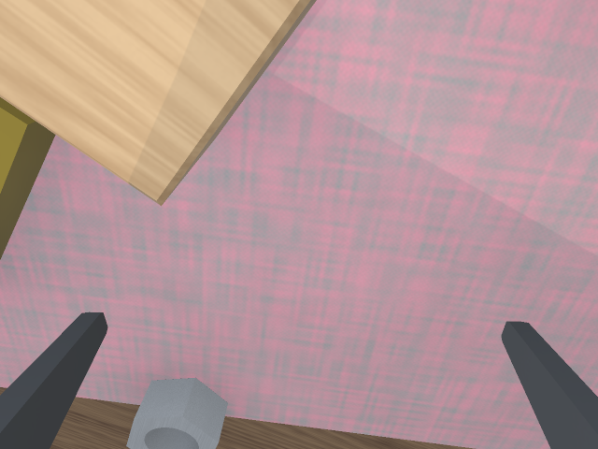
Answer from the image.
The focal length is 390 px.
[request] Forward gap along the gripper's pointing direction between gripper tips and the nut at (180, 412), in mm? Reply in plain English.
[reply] Measured along the approach axis, the fingertips are short of the nut at (180, 412) by 16 mm.
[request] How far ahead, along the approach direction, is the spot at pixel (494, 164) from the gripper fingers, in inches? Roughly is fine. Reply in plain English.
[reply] The forward distance from the fingertips along the gripper's axis to the spot at pixel (494, 164) is 1 in.
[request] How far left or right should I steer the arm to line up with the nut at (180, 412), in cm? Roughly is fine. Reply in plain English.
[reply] The side-to-side move that centers the gripper on the nut at (180, 412) is 4 cm to the left.
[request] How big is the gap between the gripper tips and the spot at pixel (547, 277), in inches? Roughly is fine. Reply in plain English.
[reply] The straight-line distance between the gripper tips and the spot at pixel (547, 277) is 3 in.
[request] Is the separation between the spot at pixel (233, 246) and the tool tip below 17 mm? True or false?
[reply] false
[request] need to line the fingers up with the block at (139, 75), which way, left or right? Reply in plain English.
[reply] For alignment with the block at (139, 75), the direction of travel is left.
